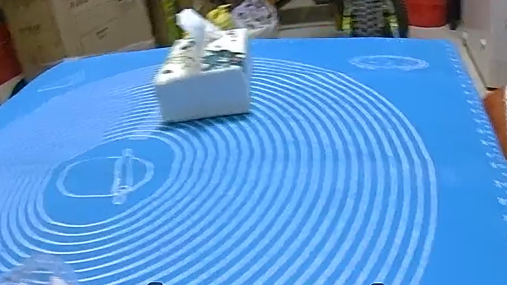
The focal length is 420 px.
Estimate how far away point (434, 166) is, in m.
0.307
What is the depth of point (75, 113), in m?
0.482
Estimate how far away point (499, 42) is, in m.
1.232
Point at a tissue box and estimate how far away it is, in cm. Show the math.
Pixel: (191, 91)
Edge pixels: (154, 82), (249, 70)
Apparent span = √((249 − 154)² + (82 − 70)²) = 96 px
Actual span ≈ 9.2 cm
Distance = focal length × actual span / apparent span = 420 × 9.2 / 96 = 40.2 cm
